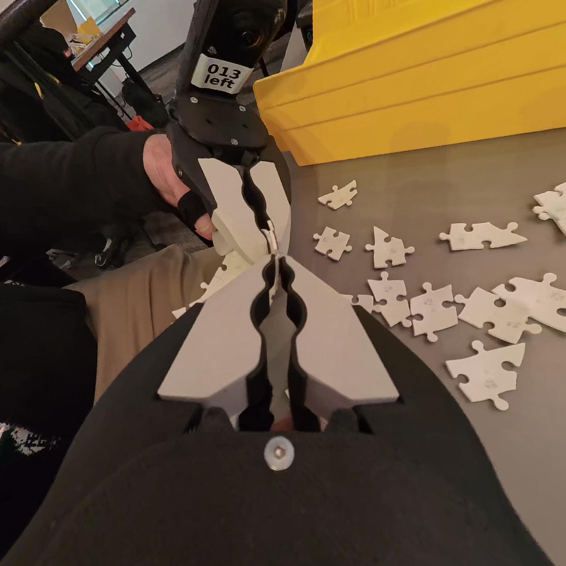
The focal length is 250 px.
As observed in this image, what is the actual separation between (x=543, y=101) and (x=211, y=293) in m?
0.29

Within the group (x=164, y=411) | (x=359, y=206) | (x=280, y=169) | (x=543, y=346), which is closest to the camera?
(x=164, y=411)

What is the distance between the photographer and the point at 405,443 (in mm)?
56

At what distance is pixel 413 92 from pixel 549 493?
262 millimetres

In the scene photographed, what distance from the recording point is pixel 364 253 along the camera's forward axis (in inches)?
8.44

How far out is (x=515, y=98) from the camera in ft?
0.61

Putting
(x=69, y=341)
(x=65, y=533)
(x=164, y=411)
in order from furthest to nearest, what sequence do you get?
(x=69, y=341), (x=164, y=411), (x=65, y=533)

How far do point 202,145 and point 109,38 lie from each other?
2746 millimetres

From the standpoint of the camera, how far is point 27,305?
251mm

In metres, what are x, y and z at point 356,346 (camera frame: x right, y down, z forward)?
(0.023, 0.020, 0.079)

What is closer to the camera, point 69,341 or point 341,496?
point 341,496

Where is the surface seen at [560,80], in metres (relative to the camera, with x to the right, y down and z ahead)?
(0.188, -0.137, 0.171)

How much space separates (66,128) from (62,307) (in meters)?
1.10

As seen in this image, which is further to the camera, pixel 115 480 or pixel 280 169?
pixel 280 169

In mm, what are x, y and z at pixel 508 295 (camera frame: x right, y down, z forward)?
(140, 8, 157)

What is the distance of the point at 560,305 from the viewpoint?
145mm

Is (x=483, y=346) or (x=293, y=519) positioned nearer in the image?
(x=293, y=519)

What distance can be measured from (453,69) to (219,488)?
10.54 inches

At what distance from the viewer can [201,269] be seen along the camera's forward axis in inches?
13.84

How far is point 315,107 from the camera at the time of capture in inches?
9.06

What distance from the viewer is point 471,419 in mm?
139

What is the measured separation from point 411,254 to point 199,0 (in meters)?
0.21

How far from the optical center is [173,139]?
0.17 meters
